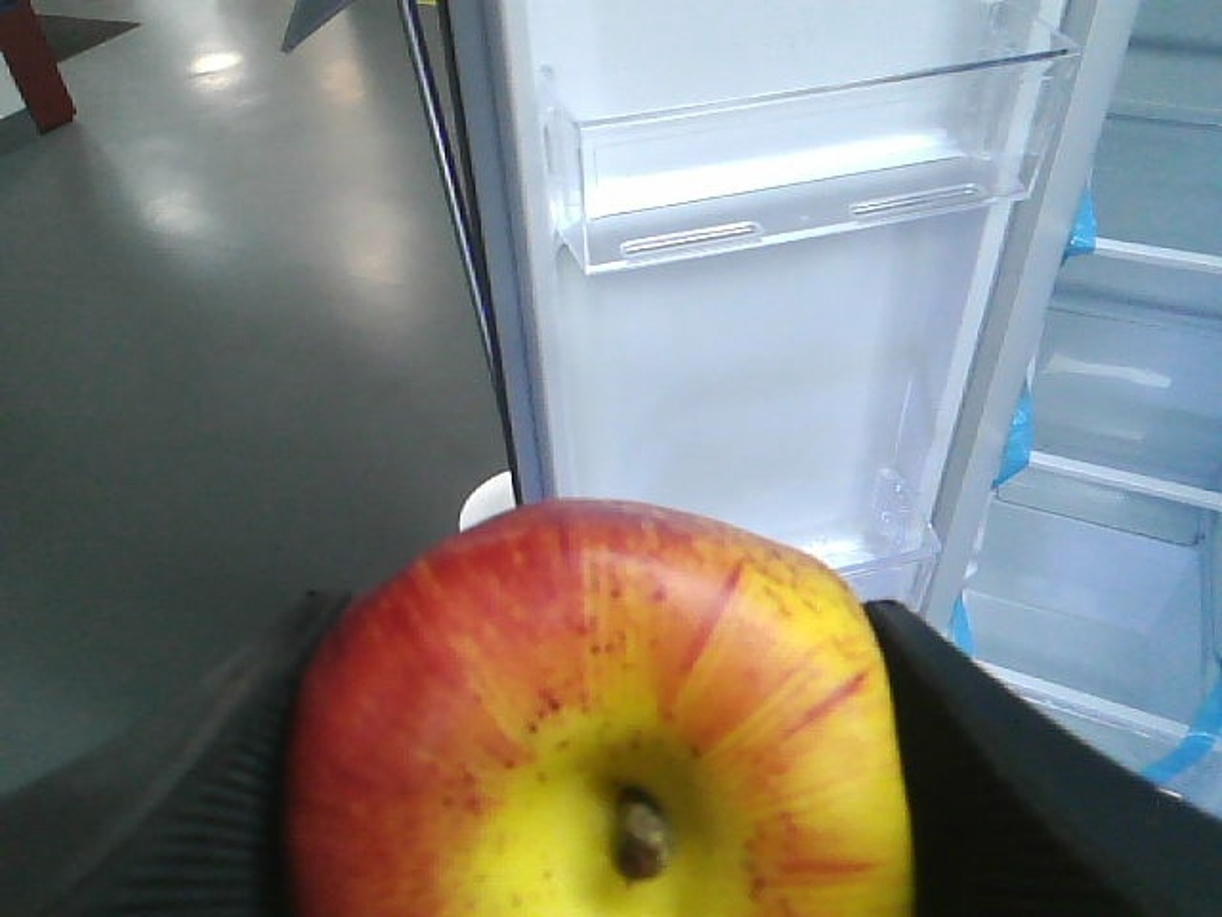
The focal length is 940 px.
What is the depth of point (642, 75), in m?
0.533
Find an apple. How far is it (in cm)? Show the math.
Pixel: (604, 707)
Opposite edges: (296, 708), (890, 708)
Size in pixels = 890 - 296 = 594 px
Real size ≈ 5.9 cm
Depth = focal length · real size / size in pixels = 940 · 5.9 / 594 = 9.3 cm
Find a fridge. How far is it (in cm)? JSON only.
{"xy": [770, 237], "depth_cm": 53.2}
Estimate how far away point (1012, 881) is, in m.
0.075
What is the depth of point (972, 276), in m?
0.645
